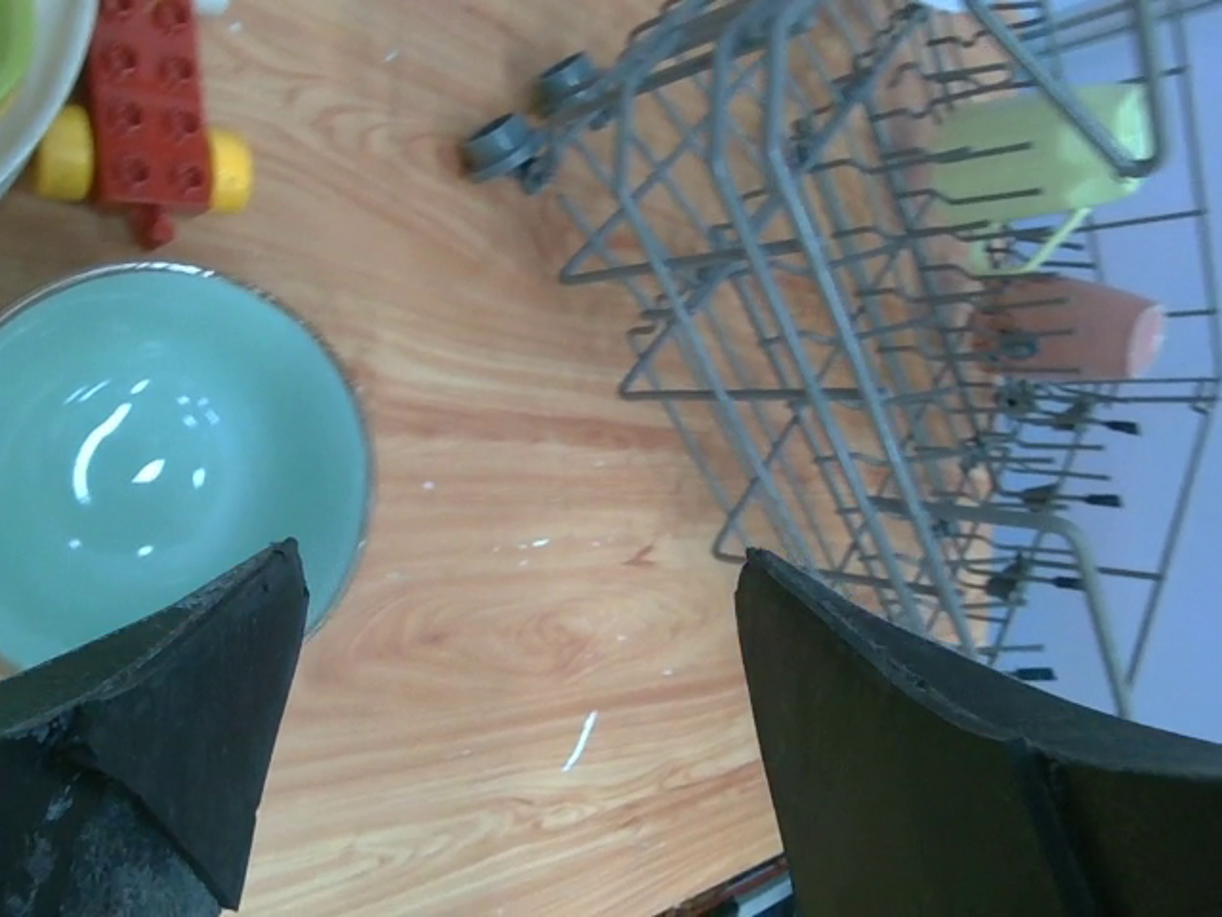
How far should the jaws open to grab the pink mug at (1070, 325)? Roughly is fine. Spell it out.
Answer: Seven centimetres.
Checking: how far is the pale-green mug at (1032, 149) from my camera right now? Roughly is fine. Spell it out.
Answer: Fifty centimetres.
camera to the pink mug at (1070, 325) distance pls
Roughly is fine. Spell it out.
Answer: Fifty-six centimetres.
